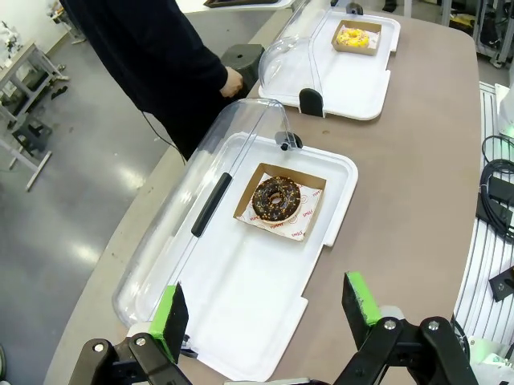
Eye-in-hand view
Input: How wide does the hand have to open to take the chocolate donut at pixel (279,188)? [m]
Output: 0.090 m
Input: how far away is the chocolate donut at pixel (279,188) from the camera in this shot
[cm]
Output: 54.6 cm
